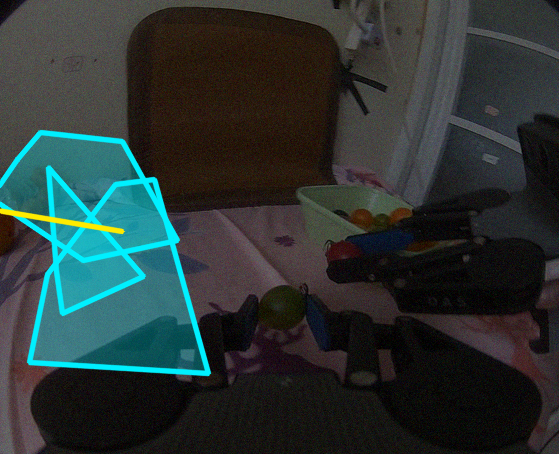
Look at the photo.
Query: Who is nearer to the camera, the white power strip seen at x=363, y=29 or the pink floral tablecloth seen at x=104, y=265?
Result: the pink floral tablecloth
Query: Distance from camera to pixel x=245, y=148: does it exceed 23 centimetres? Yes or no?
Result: yes
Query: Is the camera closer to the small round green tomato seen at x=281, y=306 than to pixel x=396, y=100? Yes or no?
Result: yes
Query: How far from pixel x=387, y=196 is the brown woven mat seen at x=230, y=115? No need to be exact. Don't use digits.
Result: twenty-eight centimetres
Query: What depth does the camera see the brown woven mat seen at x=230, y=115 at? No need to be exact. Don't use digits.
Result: thirty-eight centimetres
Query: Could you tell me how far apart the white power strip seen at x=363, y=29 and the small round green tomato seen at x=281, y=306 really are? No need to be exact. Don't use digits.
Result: forty-nine centimetres
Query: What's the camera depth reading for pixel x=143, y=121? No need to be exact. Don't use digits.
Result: thirty-two centimetres
